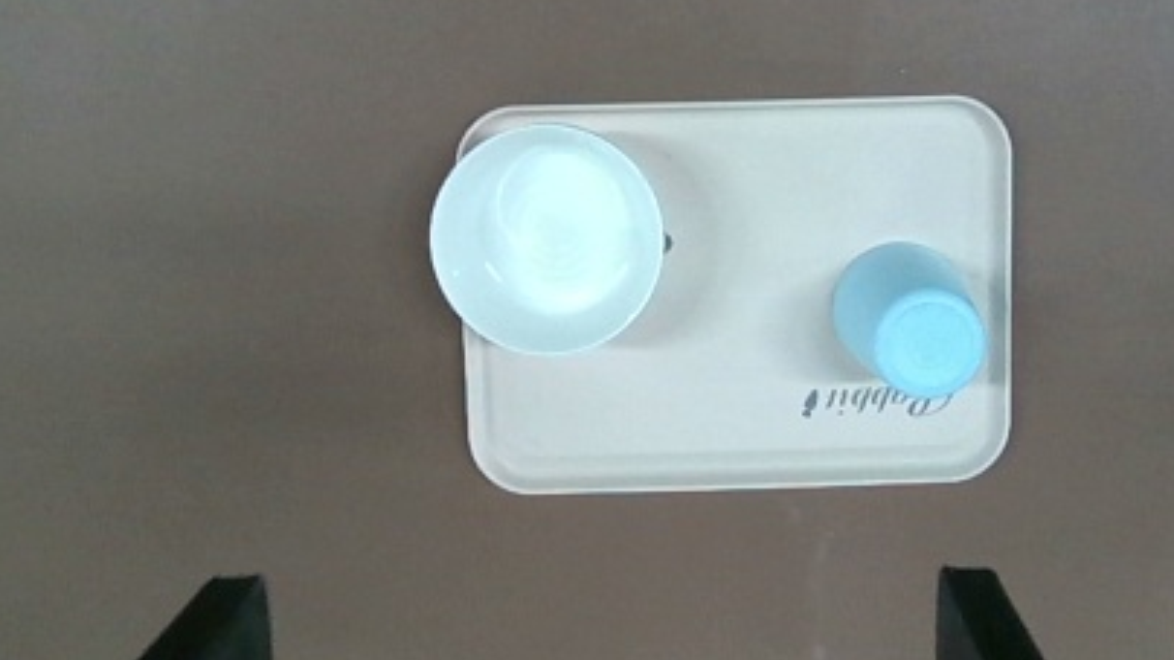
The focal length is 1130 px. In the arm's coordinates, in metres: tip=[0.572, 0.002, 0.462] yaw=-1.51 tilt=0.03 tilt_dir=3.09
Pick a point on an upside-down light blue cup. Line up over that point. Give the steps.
Upside-down light blue cup: at (911, 321)
Going straight down, the gripper lands at: (665, 180)
Offset right in the picture ≈ 0.116 m
Offset up in the picture ≈ -0.056 m
Picture right, in the arm's axes = (cos(yaw), sin(yaw)) = (cos(-1.51), sin(-1.51)) = (0.061, -0.998)
Picture up, in the arm's axes = (-sin(yaw), cos(yaw)) = (0.998, 0.061)
Move = offset right × picture right + offset up × picture up = 0.116 × (0.061, -0.998) + (-0.056) × (0.998, 0.061) = (-0.049, -0.119) m
Target = tip + move = (0.572, 0.002) + (-0.049, -0.119) = (0.523, -0.117) m
Length of the move = √((-0.049)² + (-0.119)²) = 0.129 m
Already lined up (within 0.02 m)? 0.129 ≥ 0.02, so no
